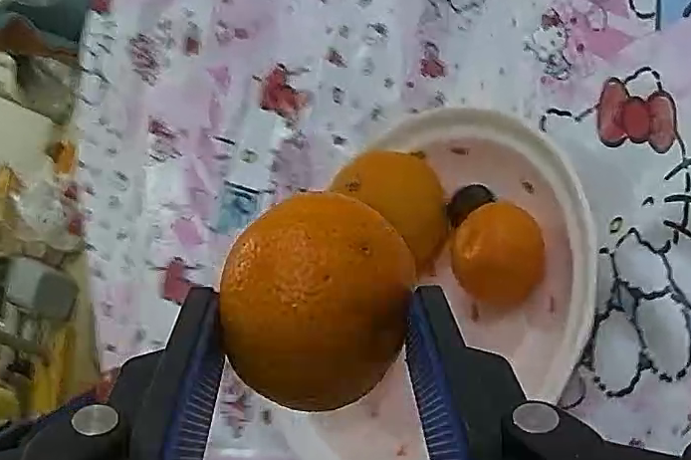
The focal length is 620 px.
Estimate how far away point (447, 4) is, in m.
0.353
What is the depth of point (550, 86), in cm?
28.3
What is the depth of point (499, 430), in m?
0.076
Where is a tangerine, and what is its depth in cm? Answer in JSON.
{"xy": [315, 288], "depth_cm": 10.7}
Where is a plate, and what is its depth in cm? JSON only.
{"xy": [364, 450], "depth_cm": 27.5}
